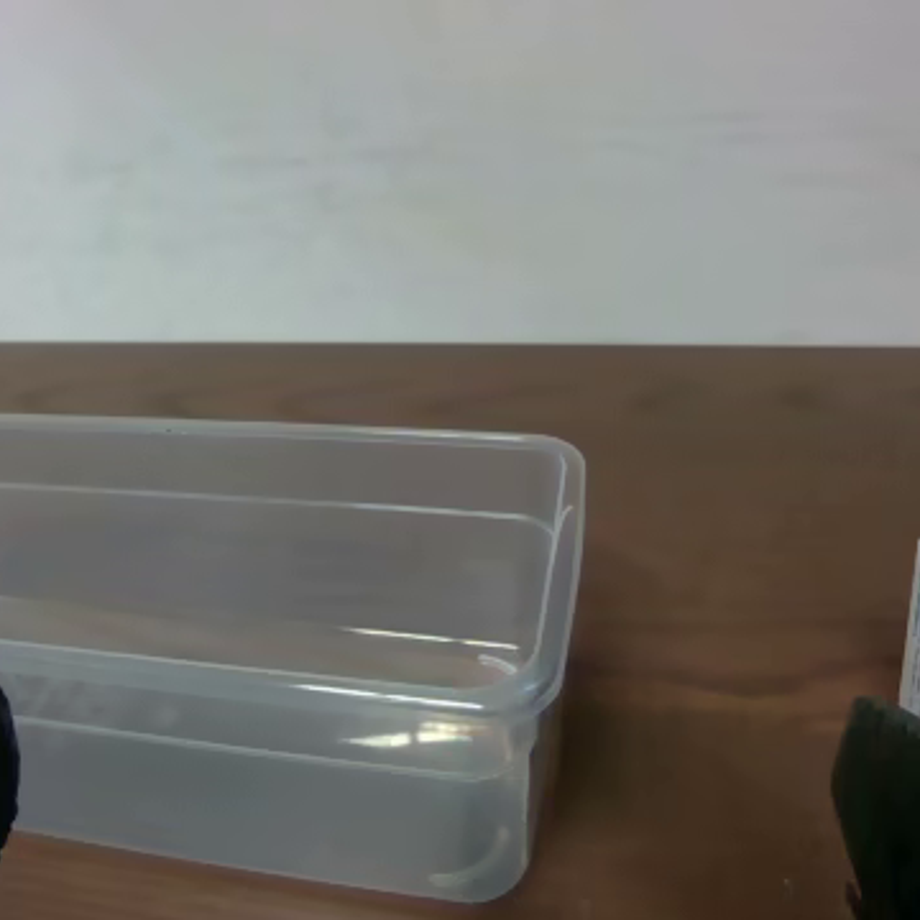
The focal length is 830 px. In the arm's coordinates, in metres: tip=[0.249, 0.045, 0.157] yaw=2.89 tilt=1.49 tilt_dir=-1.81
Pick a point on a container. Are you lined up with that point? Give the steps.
Container: at (259, 601)
Where the gripper would land if it went straight down: below the picture
Error right in the picture ≈ -0.093 m
Error up in the picture ≈ 0.217 m
Picture right, in the arm's axes = (cos(yaw), sin(yaw)) = (cos(2.89), sin(2.89)) = (-0.969, 0.249)
Picture up, in the arm's axes = (-sin(yaw), cos(yaw)) = (-0.249, -0.969)
Move = error right · picture right + error up · picture up = -0.093 · (-0.969, 0.249) + 0.217 · (-0.249, -0.969) = (0.036, -0.233) m
Goal = tip + move = (0.249, 0.045) + (0.036, -0.233) = (0.285, -0.188) m
Distance to move = √(0.036² + (-0.233)²) = 0.236 m
Lined up (within 0.02 m)? 0.236 ≥ 0.02, so no
